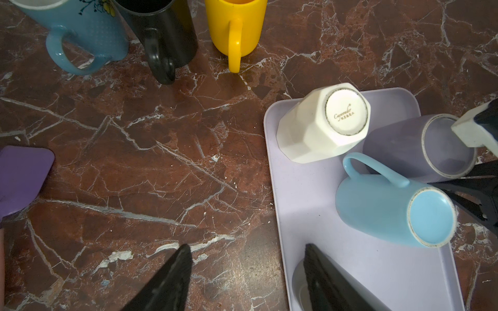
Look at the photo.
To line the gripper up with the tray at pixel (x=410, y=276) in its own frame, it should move 10.3 inches right and 7.8 inches down.
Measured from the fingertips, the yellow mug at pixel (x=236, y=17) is 9.2 inches away.
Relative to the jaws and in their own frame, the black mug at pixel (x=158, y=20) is 3.8 inches left, 5.0 inches up and 6.9 inches forward.
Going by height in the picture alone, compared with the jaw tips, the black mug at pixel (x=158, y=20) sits higher.
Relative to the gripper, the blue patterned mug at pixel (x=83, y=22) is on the left.
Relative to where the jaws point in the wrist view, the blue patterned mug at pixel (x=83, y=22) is 4.9 inches up.
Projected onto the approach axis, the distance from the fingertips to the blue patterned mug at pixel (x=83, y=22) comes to 6.9 inches.
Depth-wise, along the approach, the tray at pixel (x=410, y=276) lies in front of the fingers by 4.0 inches.
